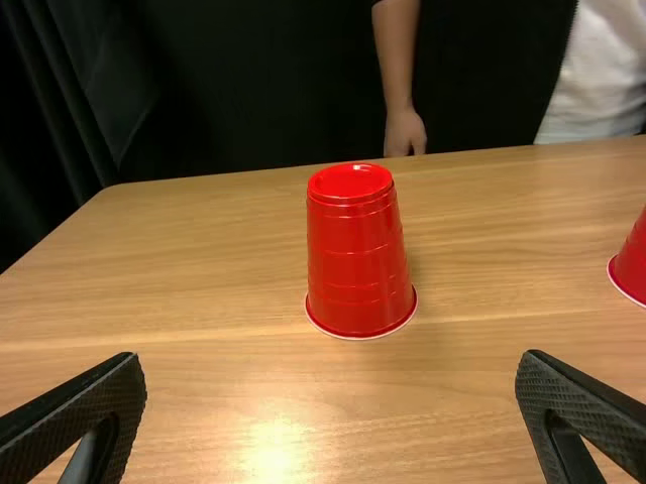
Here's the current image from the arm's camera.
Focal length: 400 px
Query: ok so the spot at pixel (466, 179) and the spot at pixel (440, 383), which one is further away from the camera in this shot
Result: The spot at pixel (466, 179)
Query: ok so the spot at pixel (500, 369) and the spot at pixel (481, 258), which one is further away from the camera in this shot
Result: The spot at pixel (481, 258)
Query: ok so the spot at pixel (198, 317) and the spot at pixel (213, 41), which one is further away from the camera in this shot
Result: The spot at pixel (213, 41)
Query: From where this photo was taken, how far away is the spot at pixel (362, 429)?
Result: Approximately 24.1cm
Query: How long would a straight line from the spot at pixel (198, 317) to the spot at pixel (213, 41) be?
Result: Approximately 45.5cm
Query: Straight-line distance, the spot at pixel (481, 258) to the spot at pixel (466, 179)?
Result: Approximately 17.5cm
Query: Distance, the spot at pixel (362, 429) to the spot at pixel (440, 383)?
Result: Approximately 6.1cm
